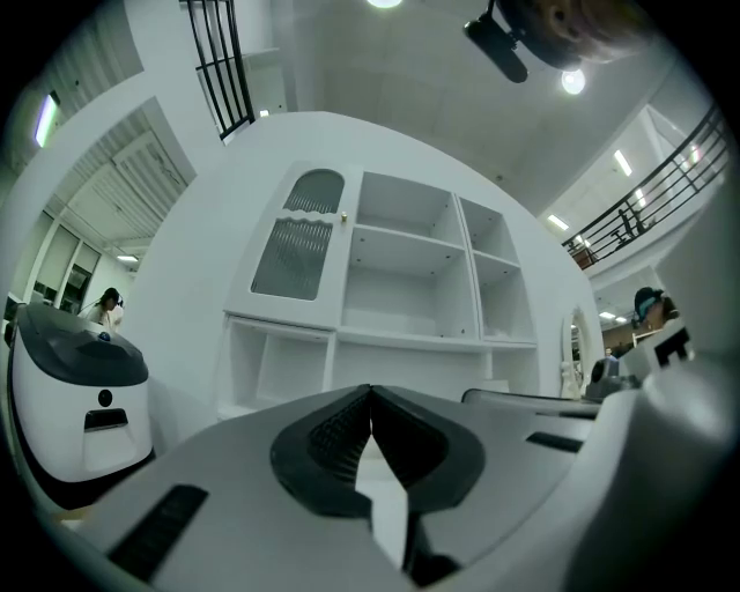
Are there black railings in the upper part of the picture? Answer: Yes, black railings can be seen at both the upper left and the upper right.
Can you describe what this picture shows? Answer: A fisheye view from a robot's gripper shows its dark jaws in front of a white shelving unit with a glass-paneled door, in a bright indoor space with railings above, a white and dark grey machine on the left, and people in the background.
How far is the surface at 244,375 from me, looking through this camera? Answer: 44.0 centimeters.
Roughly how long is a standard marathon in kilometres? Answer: About 42 kilometres
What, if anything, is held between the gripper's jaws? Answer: The gripper doesn't appear to be holding anything.
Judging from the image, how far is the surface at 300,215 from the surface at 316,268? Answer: 19.8 centimeters.
